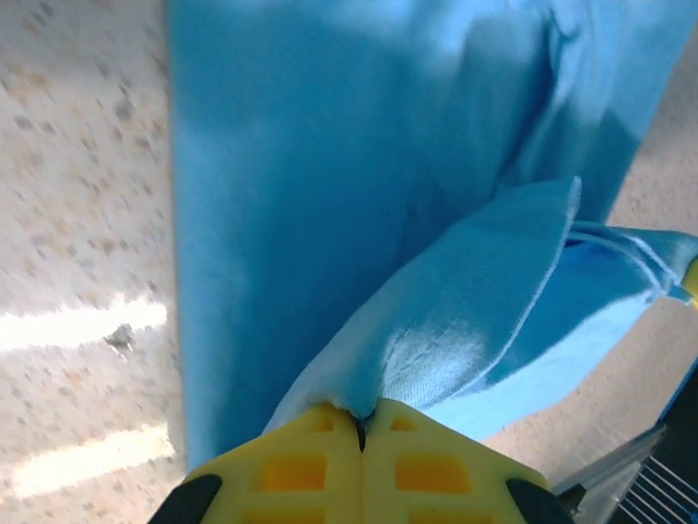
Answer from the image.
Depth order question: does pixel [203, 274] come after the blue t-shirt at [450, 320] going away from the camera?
Yes.

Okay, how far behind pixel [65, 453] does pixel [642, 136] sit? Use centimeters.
9.5

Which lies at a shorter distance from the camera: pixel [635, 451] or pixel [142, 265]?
pixel [142, 265]

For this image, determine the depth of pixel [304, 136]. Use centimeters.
14.7

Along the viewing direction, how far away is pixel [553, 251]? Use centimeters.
14.7

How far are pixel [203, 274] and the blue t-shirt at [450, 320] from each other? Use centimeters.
8.1

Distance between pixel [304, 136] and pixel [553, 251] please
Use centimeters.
9.0

